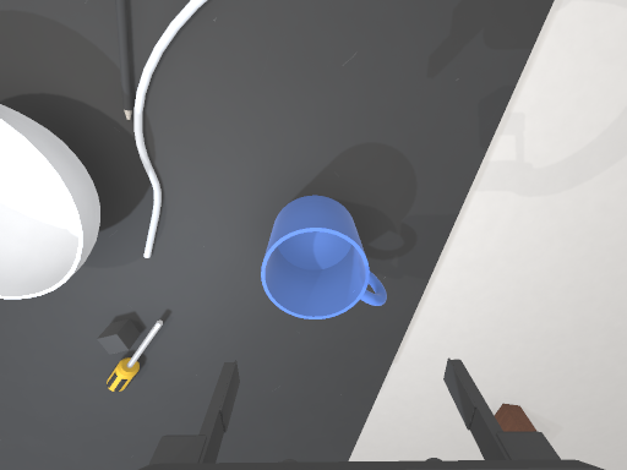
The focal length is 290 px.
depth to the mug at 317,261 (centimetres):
30
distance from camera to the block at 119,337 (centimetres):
32
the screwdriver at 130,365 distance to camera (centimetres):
35
